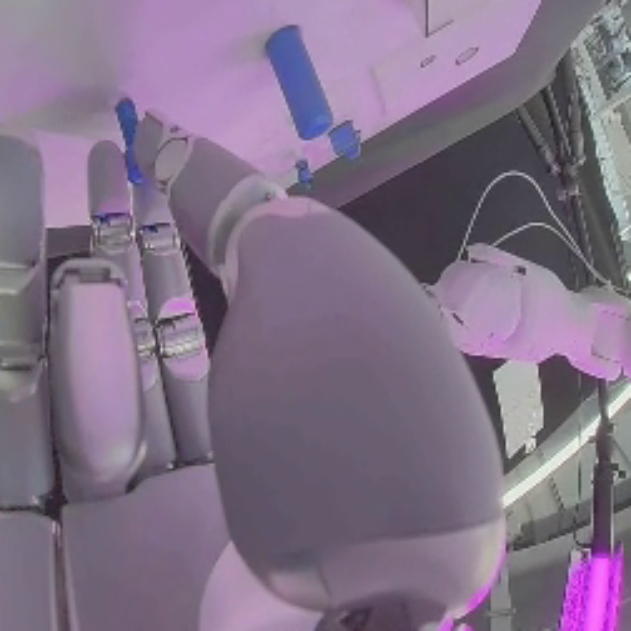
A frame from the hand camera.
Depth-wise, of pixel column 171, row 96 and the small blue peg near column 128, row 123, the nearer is the small blue peg near column 128, row 123.
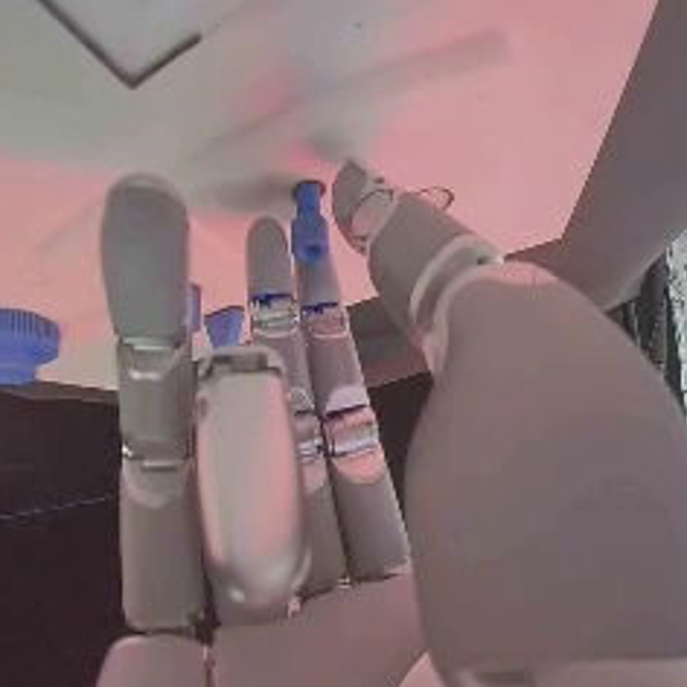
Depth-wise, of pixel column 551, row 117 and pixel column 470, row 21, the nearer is pixel column 470, row 21.
